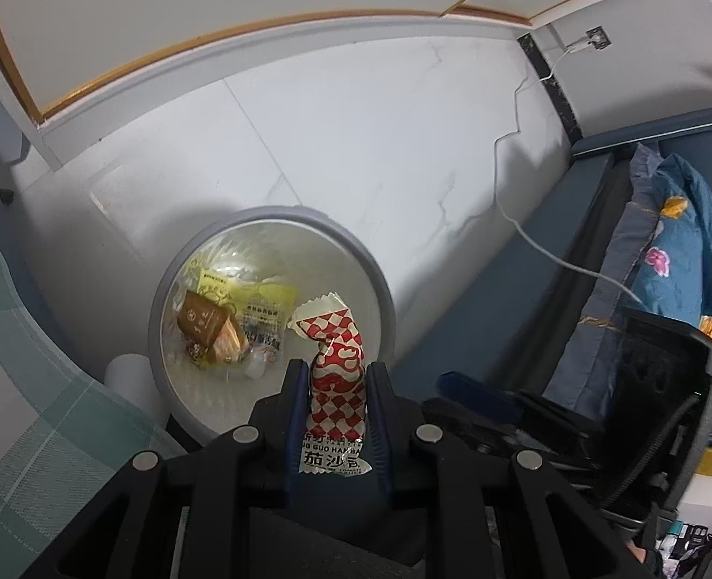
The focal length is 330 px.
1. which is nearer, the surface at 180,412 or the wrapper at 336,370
The wrapper at 336,370.
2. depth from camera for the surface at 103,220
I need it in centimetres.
34 centimetres.
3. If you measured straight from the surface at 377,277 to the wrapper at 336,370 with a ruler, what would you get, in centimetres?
18 centimetres.
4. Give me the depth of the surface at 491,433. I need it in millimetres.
135 millimetres.
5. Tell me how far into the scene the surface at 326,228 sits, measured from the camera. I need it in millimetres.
260 millimetres.
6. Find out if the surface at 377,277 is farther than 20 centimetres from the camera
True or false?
True.
